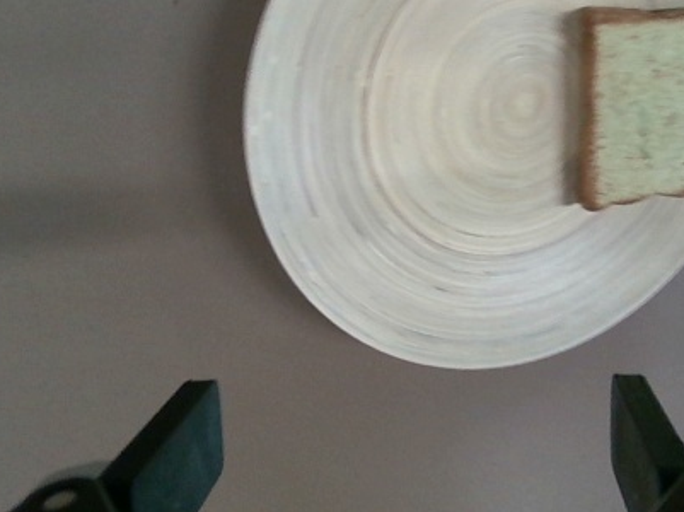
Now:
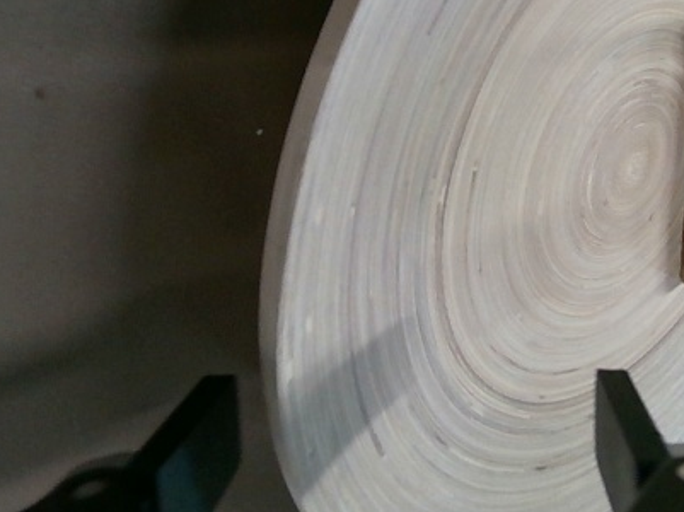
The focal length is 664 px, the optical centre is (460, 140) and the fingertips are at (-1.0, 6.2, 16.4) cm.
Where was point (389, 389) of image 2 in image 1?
[323, 181]
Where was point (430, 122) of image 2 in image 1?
[349, 34]
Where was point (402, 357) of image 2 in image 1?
[335, 168]
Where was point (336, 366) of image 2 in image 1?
[286, 147]
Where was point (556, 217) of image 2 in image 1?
[458, 122]
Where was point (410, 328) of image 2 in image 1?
[341, 155]
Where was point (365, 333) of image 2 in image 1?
[308, 142]
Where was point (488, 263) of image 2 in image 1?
[403, 137]
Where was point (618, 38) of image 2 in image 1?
[501, 13]
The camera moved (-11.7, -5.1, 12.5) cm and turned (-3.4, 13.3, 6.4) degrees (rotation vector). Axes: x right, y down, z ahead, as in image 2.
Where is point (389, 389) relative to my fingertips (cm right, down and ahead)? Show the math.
In image 1: (323, 181)
Lens distortion: small
With the camera's turn undone = (323, 181) rotated by (3.4, -13.3, -6.4) degrees = (156, 168)
Parallax in x = 156 - 389 = -233 px
Pixels from centre = 156 - 460 = -304 px
Depth = (focal length * move right - pixels from centre * move ahead) / parallax = (664 * (-11.7) - (-304) * 12.5) / (-233) = (-7768.8 - (-3800)) / (-233) = -3968.8 / (-233) = 17.0 cm
Right of the camera = (x - centre x) * depth / focal length = (389 - 460) * 17.0 / 664 = -1.8 cm
Down from the camera = (y - centre y) * depth / focal length = (389 - 140) * 17.0 / 664 = 6.4 cm
Offset = (right, down, depth) - fingertips = (-1.8, 6.4, 17.0) - (-1.0, 6.2, 16.4) = (-0.8, 0.2, 0.6) cm
Is that point where the fingertips would close? maybe
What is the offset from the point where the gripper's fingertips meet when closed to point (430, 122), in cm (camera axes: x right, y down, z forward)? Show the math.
In image 1: (349, 34)
Lens distortion: small
With the camera's turn undone = (349, 34) rotated by (3.4, -13.3, -6.4) degrees = (164, 7)
Parallax in x = 164 - 430 = -266 px
Pixels from centre = 164 - 460 = -296 px
Depth = (focal length * move right - pixels from centre * move ahead) / parallax = (664 * (-11.7) - (-296) * 12.5) / (-266) = (-7768.8 - (-3700)) / (-266) = -4068.8 / (-266) = 15.3 cm
Right of the camera = (x - centre x) * depth / focal length = (430 - 460) * 15.3 / 664 = -0.7 cm
Down from the camera = (y - centre y) * depth / focal length = (122 - 140) * 15.3 / 664 = -0.4 cm
Offset = (right, down, depth) - fingertips = (-0.7, -0.4, 15.3) - (-1.0, 6.2, 16.4) = (0.3, -6.6, -1.1) cm
Is that point where the fingertips would close? no
